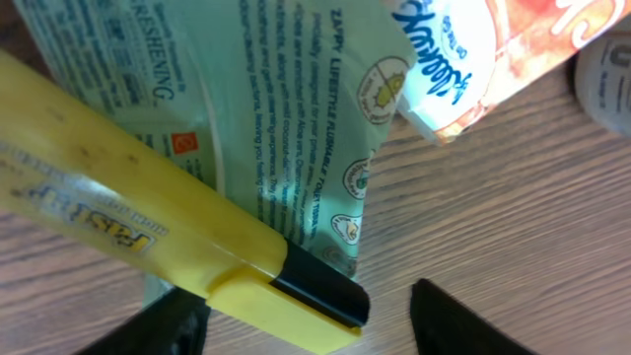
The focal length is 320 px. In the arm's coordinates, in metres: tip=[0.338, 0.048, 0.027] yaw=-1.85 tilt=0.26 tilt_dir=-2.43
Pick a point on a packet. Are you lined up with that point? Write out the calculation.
Packet: pixel (489, 43)
Where the gripper would land: (312, 293)
Offset right in the image ≈ 0.041 m
Offset up in the image ≈ 0.068 m
Image right, in the arm's axes = (cos(yaw), sin(yaw)) = (cos(-1.85), sin(-1.85)) = (-0.276, -0.961)
Image up, in the arm's axes = (-sin(yaw), cos(yaw)) = (0.961, -0.276)
Move = offset right · image right + offset up · image up = 0.041 · (-0.276, -0.961) + 0.068 · (0.961, -0.276) = (0.054, -0.058) m
New position = tip + move = (0.338, 0.048) + (0.054, -0.058) = (0.392, -0.010) m
Distance to move = √(0.054² + (-0.058)²) = 0.079 m
Lined up (within 0.02 m)? 0.079 ≥ 0.02, so no
